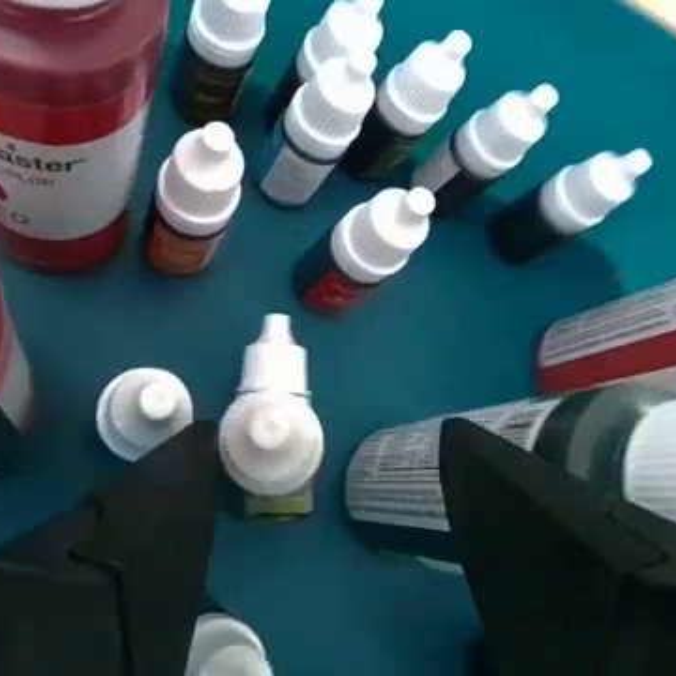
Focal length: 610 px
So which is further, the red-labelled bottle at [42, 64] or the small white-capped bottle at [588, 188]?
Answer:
The small white-capped bottle is more distant.
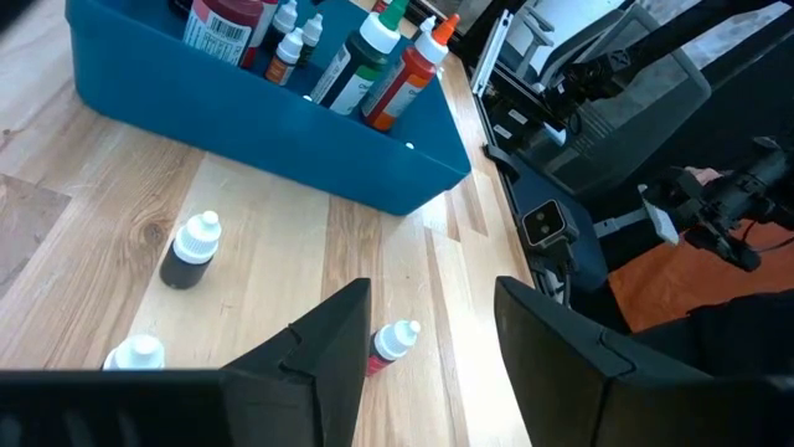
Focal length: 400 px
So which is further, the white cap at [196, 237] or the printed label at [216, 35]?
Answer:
The printed label is more distant.
